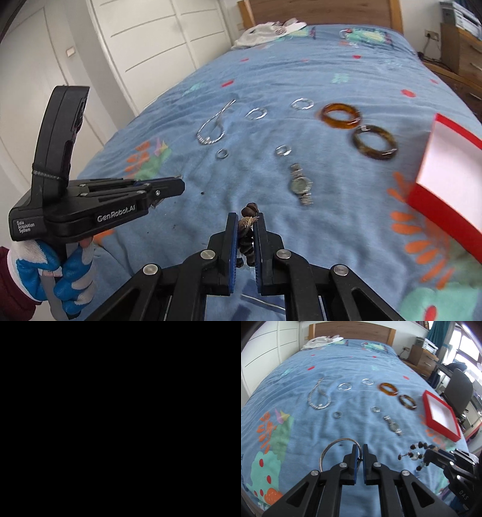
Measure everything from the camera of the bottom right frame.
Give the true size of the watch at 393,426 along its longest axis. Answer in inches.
Approx. 2.6 inches

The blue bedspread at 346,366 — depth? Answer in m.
Approx. 0.410 metres

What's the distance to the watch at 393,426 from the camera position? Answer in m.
Approx. 0.227 metres

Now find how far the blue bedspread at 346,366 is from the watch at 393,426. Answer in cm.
Approx. 38.4 centimetres

